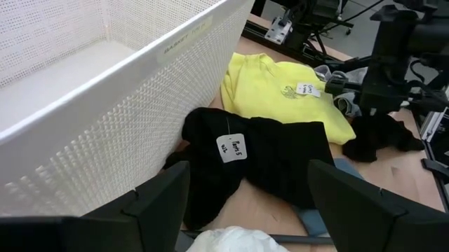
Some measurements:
Operator: The teal-blue cloth @ (309, 215) is the destination. Which way should the white bin @ (133, 84) be pushed: left or right?
Robot: right
Operator: Someone wants to drag the white bin @ (133, 84) to the black cloth @ (382, 132). Do they drag it right or left in the picture?
Robot: right
Operator: I need the black cloth @ (382, 132) at the white care label @ (231, 145). Do I move it left or right in the picture?
Robot: left
Operator: Picture-wise, does getting the white bin @ (133, 84) to the black cloth @ (382, 132) require moving it down or up?
Robot: down
